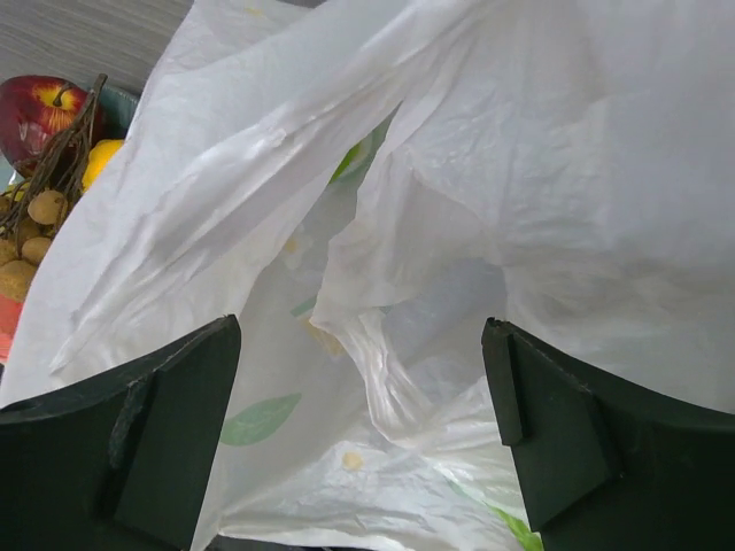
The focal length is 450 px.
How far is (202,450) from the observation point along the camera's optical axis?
0.388 feet

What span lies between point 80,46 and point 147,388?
42.9 cm

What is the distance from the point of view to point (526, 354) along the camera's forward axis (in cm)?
11.5

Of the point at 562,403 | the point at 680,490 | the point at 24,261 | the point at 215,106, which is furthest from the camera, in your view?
the point at 24,261

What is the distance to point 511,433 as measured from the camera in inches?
4.94

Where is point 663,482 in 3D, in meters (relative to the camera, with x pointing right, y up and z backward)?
(0.041, -0.029, -0.061)

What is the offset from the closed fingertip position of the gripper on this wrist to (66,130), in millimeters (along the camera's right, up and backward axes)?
(-215, 122, -171)

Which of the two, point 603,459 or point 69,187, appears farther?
point 69,187

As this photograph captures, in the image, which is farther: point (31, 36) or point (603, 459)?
point (31, 36)

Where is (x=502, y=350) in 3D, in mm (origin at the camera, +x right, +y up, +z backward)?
(40, -23, -134)

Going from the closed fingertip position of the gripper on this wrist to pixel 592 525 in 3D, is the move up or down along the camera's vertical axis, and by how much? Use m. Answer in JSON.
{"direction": "down", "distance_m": 0.028}

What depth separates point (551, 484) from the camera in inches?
3.87

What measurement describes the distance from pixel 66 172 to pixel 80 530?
0.322 metres

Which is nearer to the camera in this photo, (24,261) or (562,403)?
(562,403)

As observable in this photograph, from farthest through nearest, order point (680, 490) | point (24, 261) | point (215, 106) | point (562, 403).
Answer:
1. point (24, 261)
2. point (215, 106)
3. point (562, 403)
4. point (680, 490)

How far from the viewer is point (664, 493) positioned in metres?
0.062

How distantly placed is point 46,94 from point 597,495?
1.336ft

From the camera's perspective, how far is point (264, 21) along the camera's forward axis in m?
0.253

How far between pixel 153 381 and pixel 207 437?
3.7cm

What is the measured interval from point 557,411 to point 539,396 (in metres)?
0.010

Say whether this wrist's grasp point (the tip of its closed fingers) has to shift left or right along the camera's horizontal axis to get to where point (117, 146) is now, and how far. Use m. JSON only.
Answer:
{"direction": "left", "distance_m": 0.182}

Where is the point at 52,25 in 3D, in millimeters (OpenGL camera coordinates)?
(-280, 221, -394)

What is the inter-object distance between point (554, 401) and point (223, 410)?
0.092 meters

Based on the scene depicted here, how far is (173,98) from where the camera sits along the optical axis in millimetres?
193

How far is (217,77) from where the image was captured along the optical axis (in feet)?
0.638

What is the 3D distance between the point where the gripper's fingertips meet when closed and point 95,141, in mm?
302

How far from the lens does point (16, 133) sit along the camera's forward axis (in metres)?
0.323
